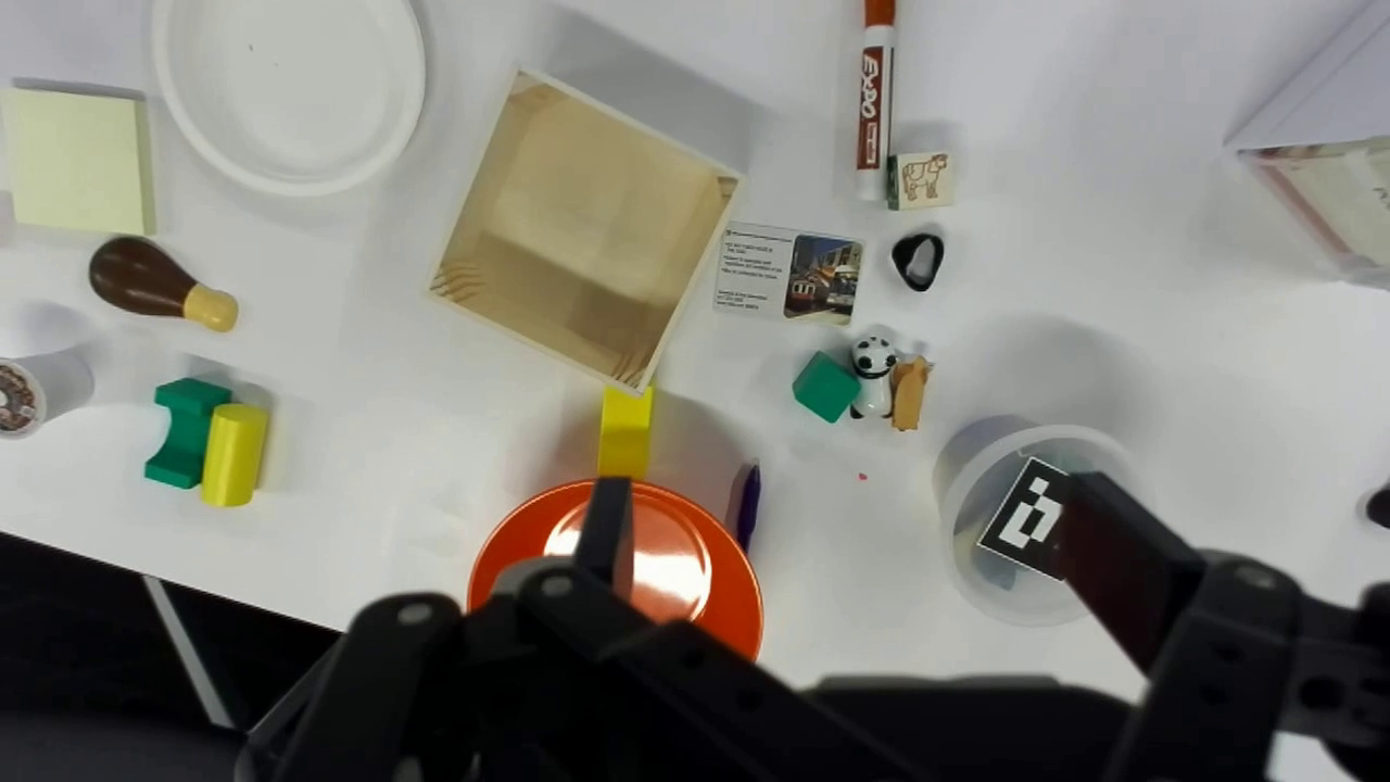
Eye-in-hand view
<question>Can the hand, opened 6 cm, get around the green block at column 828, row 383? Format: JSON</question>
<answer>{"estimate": true}</answer>
